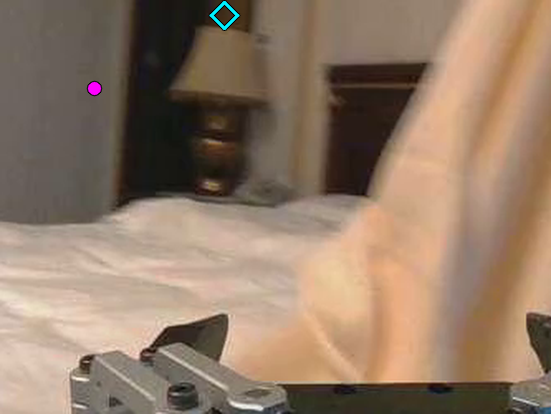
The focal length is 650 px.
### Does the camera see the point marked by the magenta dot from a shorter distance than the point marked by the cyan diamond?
no

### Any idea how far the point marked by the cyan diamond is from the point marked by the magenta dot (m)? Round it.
My estimate is 1.1 m.

